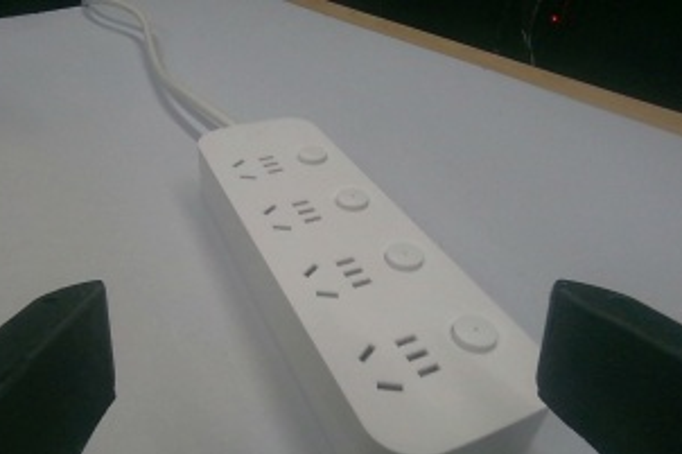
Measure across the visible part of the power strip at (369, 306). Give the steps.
True span ~ 7.5 cm
Endpoints: (298, 377), (433, 243)
Span in pixels = sqrt((433 - 298)**2 + (377 - 243)**2) = 190 px
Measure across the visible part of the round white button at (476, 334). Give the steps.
True span ~ 1.5 cm
Endpoints: (452, 334), (497, 334)
Span in pixels = 497 - 452 = 45 px
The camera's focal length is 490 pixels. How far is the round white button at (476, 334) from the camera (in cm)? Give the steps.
Depth = focal length * true span / span in pixels = 490 * 1.5 / 45 = 16.3 cm
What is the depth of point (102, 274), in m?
0.23
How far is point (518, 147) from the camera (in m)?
0.32
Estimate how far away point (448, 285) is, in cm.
17.7
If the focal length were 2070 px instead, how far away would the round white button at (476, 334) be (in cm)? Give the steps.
Depth = focal length * true span / span in pixels = 2070 * 1.5 / 45 = 69.0 cm
